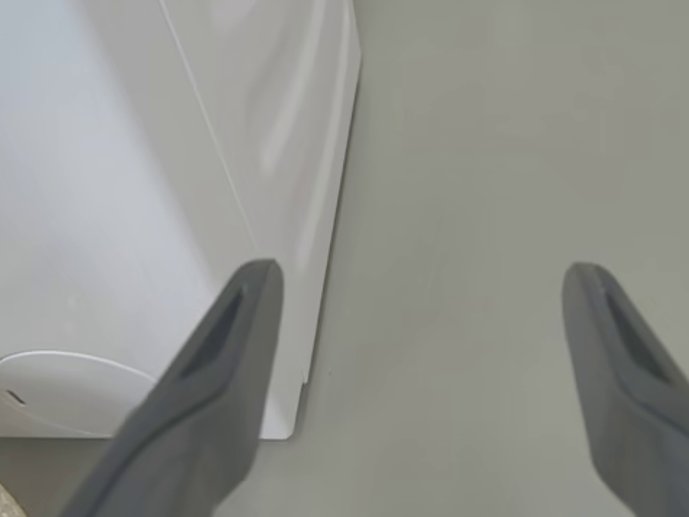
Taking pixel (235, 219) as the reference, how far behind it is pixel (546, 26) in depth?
39.6 centimeters
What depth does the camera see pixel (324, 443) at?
48.3 centimeters
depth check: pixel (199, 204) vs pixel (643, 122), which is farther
Pixel (643, 122)
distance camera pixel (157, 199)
29.7 centimeters
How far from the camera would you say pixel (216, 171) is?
34.2 centimeters
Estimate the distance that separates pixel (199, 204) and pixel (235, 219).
4.6 centimeters
